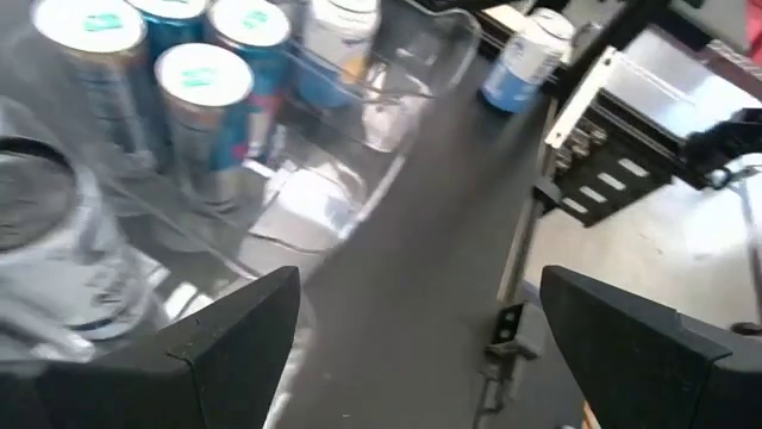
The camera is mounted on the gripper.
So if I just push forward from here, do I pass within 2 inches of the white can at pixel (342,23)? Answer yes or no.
no
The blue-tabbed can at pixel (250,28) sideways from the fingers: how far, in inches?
4.1 inches to the left
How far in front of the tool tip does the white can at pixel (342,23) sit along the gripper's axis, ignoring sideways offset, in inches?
11.6 inches
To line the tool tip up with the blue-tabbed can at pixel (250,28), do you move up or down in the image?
up
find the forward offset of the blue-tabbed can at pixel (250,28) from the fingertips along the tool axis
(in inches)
8.0 inches
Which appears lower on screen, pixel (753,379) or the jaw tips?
pixel (753,379)
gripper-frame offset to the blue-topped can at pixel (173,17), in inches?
5.9 inches to the left, 3.7 inches up, 7.3 inches forward
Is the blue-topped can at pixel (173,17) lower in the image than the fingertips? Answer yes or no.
no
